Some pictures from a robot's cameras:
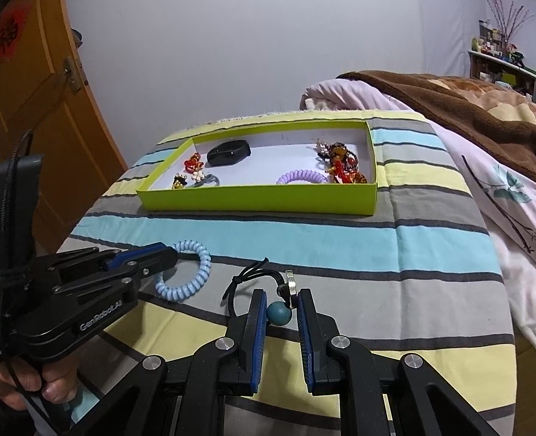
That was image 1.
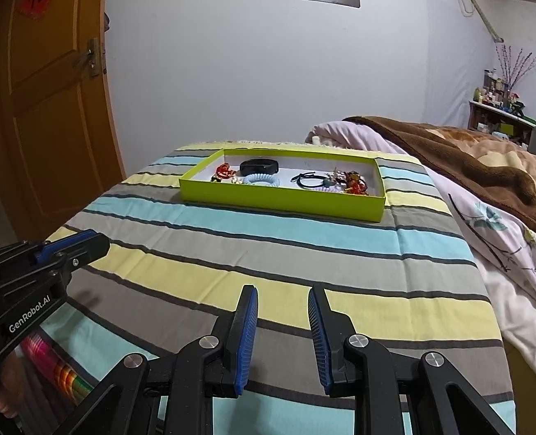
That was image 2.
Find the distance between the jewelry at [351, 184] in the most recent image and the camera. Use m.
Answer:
Approx. 0.345 meters.
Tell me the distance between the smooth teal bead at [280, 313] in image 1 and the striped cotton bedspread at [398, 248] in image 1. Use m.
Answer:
Approx. 0.113 meters.
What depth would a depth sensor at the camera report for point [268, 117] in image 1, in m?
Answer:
Approx. 0.451 meters.
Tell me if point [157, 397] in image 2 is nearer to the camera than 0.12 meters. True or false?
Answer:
True.
